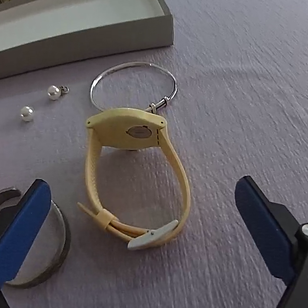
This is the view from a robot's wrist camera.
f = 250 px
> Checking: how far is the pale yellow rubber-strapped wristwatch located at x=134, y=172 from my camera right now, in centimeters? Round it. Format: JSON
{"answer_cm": 15}
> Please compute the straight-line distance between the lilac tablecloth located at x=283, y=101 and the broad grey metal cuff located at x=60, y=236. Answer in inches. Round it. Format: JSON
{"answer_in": 7}
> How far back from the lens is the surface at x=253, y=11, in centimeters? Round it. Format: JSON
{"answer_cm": 27}
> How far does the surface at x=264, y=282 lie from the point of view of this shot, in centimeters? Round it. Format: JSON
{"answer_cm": 11}
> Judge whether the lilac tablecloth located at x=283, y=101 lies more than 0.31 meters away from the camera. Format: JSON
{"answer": false}
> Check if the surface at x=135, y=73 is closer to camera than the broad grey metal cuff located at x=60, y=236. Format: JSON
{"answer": false}
